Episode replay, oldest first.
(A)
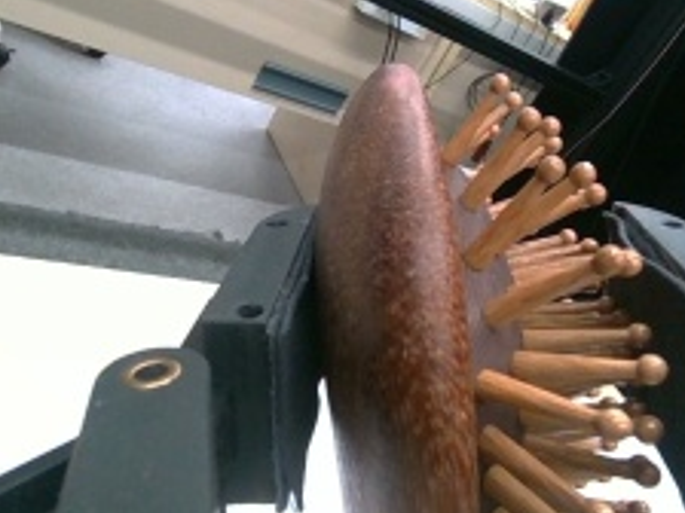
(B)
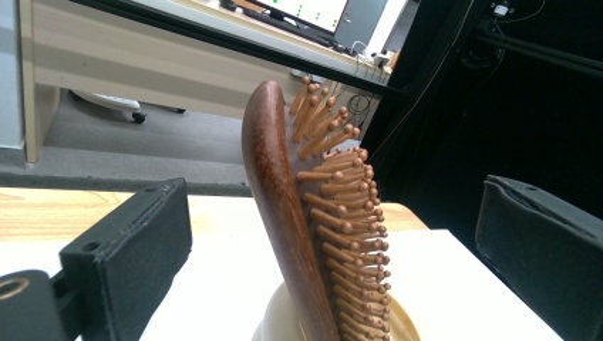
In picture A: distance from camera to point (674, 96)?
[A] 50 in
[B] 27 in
[A] 50 in
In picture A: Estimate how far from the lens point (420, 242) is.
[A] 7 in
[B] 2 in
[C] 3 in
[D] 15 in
[C] 3 in
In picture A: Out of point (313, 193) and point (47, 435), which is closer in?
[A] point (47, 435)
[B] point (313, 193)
[A] point (47, 435)
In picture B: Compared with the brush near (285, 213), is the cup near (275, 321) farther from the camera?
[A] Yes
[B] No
[A] Yes
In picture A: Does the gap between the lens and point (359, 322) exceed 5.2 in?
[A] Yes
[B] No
[B] No
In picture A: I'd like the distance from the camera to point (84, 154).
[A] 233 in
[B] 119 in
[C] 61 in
[C] 61 in
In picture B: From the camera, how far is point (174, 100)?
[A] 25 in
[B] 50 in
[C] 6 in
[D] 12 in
[B] 50 in
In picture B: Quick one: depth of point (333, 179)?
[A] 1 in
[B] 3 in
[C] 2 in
[B] 3 in
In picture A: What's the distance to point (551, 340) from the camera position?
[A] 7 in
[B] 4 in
[B] 4 in
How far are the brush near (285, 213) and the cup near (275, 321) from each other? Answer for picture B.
4 in
